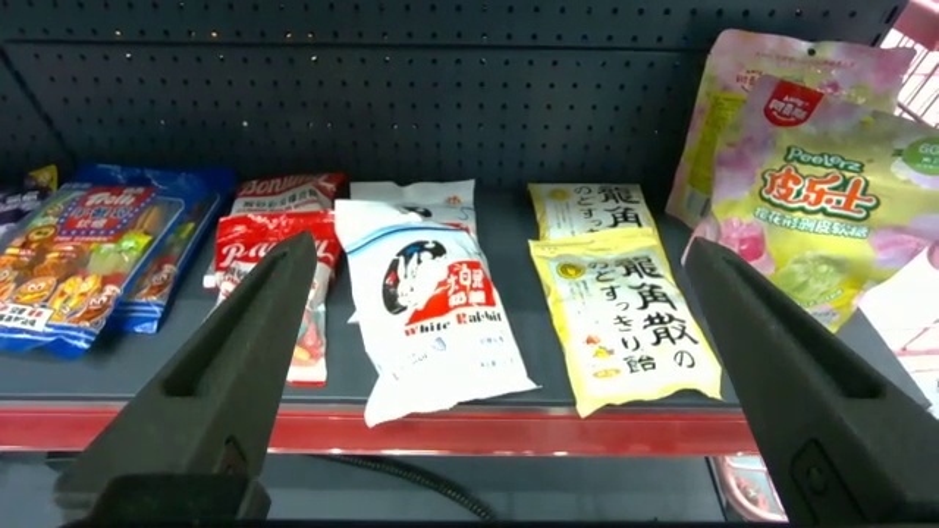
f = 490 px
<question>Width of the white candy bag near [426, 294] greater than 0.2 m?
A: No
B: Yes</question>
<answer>A</answer>
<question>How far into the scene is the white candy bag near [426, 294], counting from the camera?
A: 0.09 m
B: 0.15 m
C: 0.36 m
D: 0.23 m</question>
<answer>C</answer>
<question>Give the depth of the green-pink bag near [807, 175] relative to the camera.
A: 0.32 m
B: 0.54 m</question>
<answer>A</answer>
